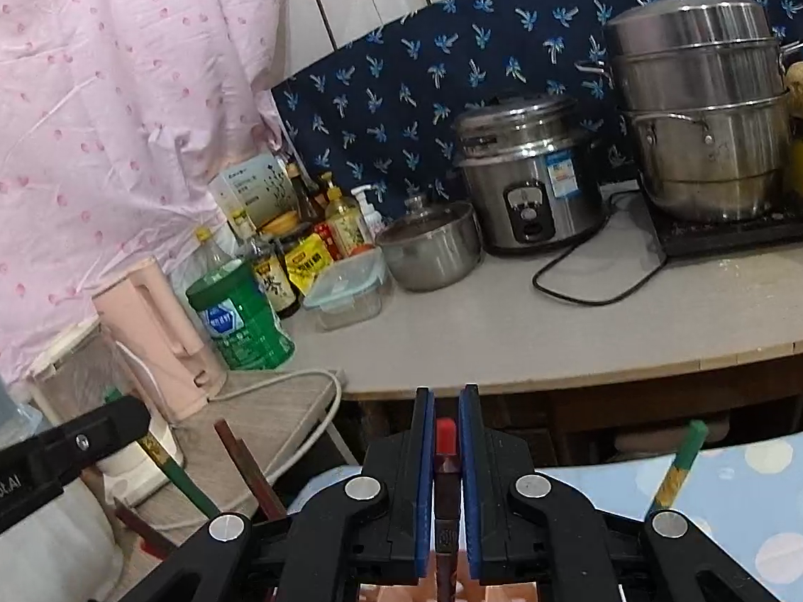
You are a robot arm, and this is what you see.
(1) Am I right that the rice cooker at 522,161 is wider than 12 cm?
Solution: Yes.
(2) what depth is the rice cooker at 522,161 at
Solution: 0.669 m.
